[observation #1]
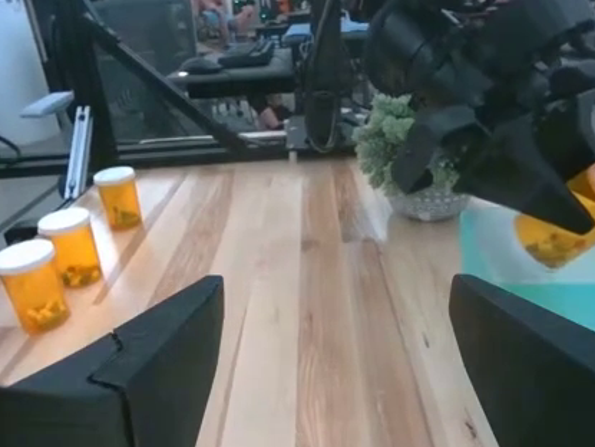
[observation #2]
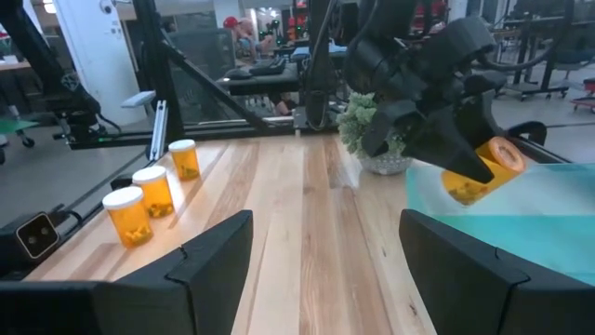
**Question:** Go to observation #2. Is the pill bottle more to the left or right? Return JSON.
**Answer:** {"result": "left"}

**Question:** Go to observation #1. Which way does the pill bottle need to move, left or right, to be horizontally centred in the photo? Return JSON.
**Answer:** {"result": "right"}

